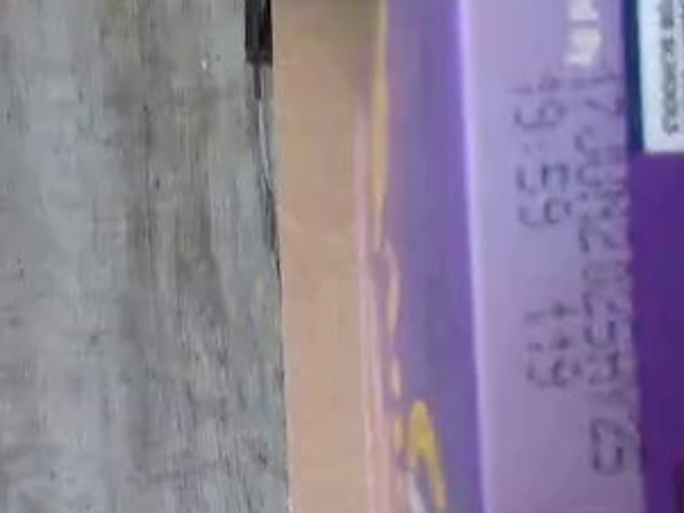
What's the 3D distance point <428, 144> to point <405, 357>? Use cm. Just the number.

3.3

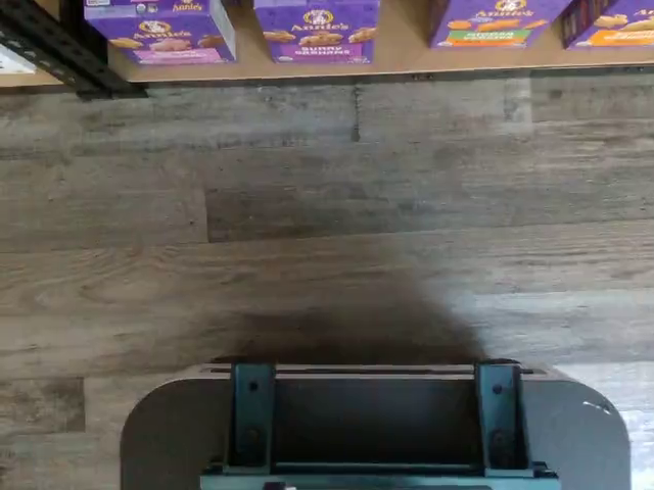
What's the 3D distance point <472, 354> to point <352, 256>? Use cm. Just the number.

23.5

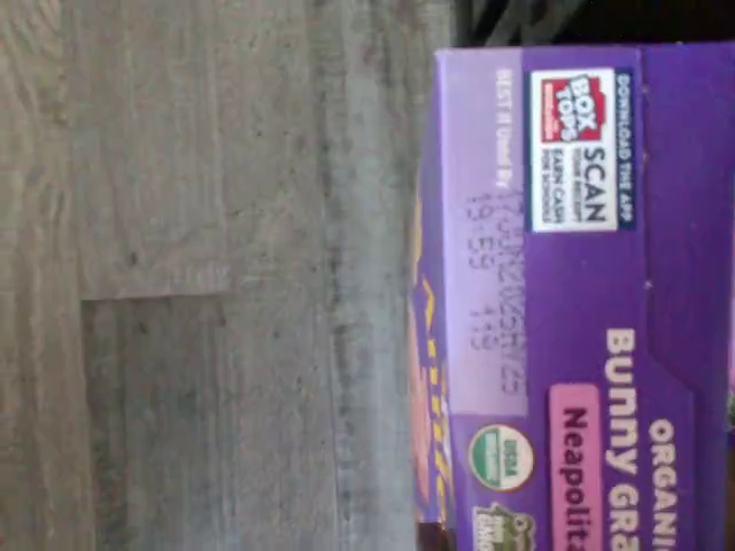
What's the 3D distance point <254, 312> to point <107, 286>? Use cm. Just the number.

8.6

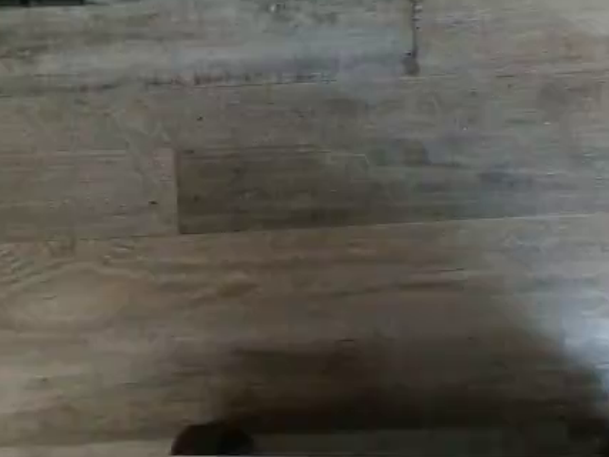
What's the 3D distance point <198, 4> to point <211, 310>? Use cm. Just the number.

29.7

